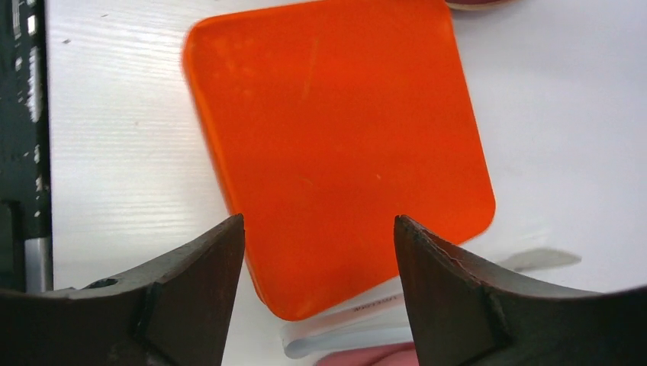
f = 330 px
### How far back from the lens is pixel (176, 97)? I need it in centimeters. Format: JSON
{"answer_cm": 23.9}

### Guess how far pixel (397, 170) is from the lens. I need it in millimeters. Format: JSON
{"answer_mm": 222}

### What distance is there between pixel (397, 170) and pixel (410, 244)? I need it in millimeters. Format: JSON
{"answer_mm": 106}

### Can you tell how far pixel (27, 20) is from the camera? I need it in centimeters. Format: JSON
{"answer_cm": 21.2}

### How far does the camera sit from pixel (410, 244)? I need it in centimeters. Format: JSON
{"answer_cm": 12.2}

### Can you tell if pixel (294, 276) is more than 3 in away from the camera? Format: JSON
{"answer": true}

